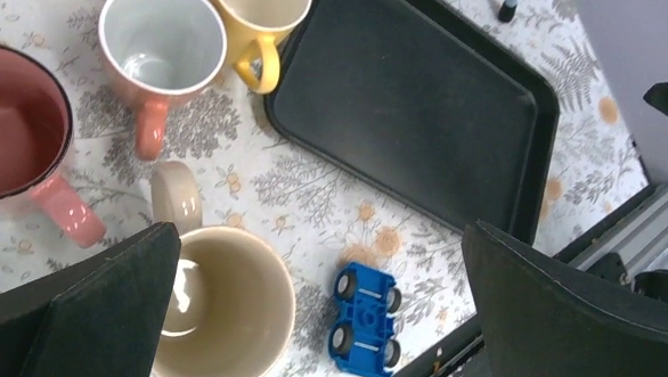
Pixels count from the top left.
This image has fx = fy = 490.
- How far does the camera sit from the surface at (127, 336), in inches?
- Roughly 4.4 in.
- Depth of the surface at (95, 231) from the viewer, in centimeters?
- Roughly 28.5 cm.
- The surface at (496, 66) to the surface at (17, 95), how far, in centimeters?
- Roughly 50.3 cm.
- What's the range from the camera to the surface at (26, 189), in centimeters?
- Roughly 25.6 cm.
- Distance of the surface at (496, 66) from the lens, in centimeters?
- Roughly 59.7 cm.
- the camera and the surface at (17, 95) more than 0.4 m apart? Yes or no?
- No.
